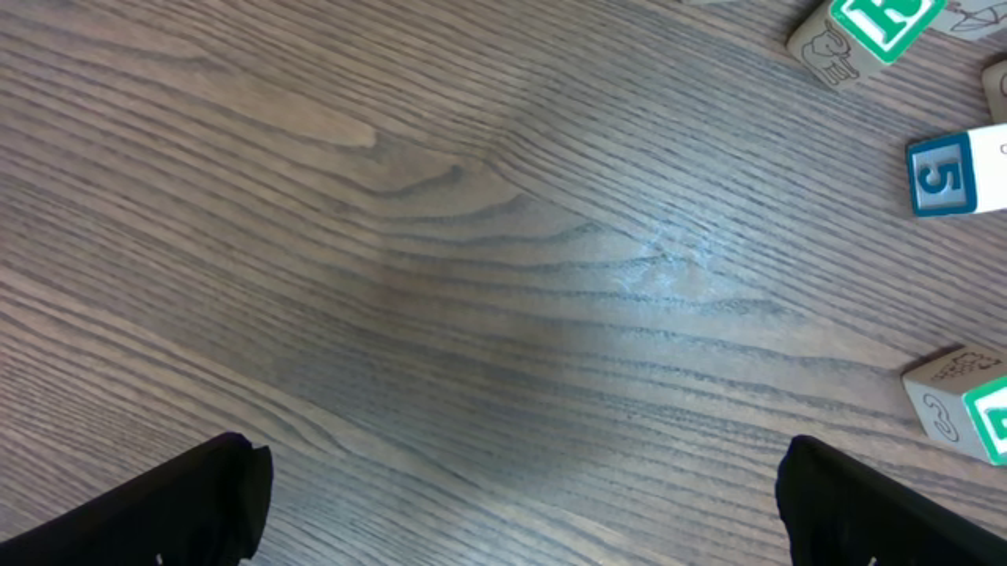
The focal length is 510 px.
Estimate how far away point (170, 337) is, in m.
0.23
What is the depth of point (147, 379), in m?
0.23
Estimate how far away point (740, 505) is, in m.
0.22
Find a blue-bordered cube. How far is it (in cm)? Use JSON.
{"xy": [955, 164], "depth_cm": 18.5}
